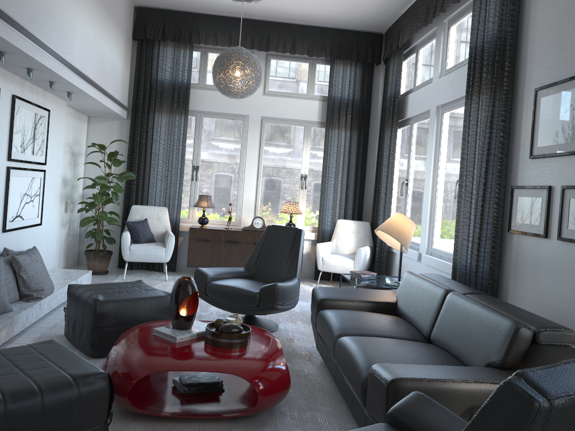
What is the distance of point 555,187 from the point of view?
10.2ft

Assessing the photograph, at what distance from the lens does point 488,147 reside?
12.2 ft

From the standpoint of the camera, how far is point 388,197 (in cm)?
598

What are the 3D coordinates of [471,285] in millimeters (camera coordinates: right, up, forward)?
(1372, -521, 3826)

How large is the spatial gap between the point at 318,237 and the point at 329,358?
3.57 meters

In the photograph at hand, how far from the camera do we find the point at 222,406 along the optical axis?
2.61 m

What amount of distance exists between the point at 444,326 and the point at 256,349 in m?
1.05

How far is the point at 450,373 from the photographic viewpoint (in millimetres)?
2142

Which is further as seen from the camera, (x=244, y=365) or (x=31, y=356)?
(x=244, y=365)

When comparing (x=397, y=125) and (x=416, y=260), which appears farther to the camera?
(x=397, y=125)

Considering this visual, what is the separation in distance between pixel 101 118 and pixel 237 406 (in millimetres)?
4837

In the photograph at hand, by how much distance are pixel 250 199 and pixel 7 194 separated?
125 inches

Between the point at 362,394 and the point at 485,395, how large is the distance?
0.54 meters

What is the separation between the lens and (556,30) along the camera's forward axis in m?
3.17

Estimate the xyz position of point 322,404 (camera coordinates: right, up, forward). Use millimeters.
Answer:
(187, -1002, 2741)

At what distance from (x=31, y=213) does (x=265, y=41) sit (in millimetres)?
3534

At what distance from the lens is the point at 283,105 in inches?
261

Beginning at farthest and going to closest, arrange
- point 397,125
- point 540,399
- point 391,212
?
point 391,212 > point 397,125 > point 540,399

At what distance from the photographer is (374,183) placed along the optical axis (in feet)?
22.4

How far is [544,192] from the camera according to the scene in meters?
3.19

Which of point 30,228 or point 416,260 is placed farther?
point 416,260

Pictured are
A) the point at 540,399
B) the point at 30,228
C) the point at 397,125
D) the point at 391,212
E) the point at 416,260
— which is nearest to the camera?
the point at 540,399

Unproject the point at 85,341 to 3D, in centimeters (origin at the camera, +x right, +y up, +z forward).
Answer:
(-127, -79, 322)
